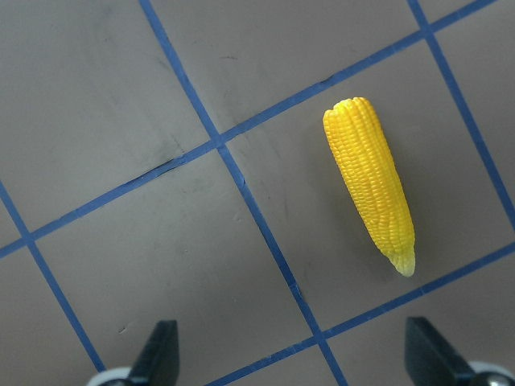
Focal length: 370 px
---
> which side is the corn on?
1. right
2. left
1
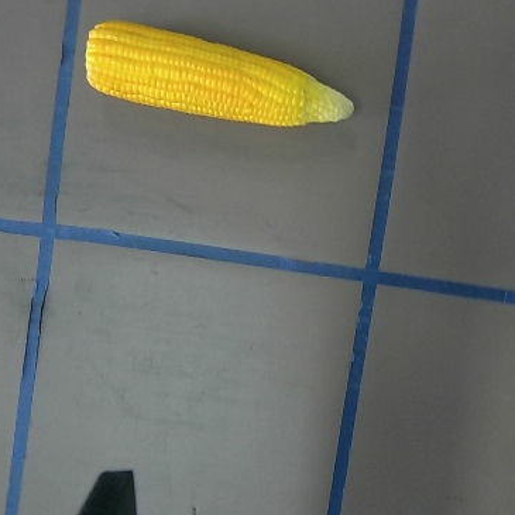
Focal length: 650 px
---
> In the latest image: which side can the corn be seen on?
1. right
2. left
2
